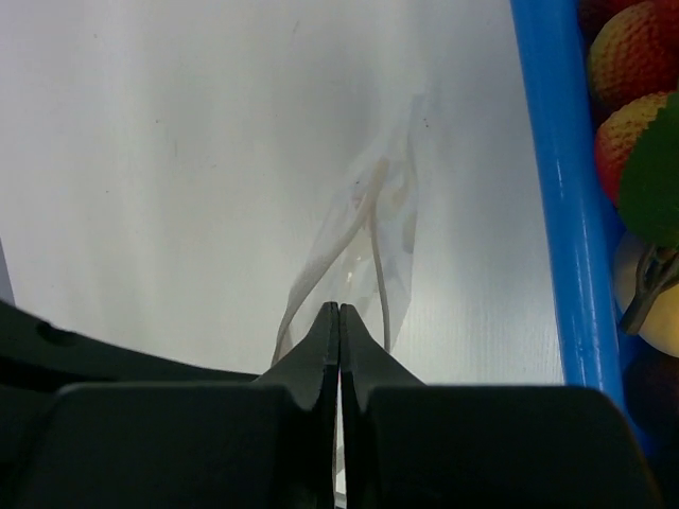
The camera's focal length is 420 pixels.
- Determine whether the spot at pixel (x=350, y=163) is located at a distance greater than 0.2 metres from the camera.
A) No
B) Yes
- B) Yes
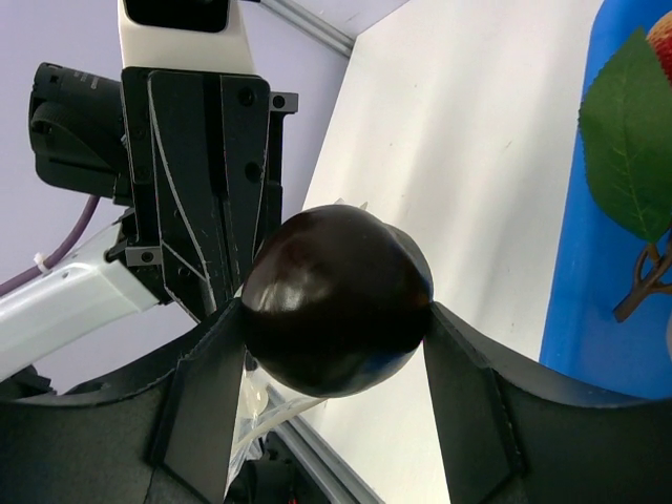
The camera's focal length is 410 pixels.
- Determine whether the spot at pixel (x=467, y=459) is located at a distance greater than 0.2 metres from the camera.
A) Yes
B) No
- B) No
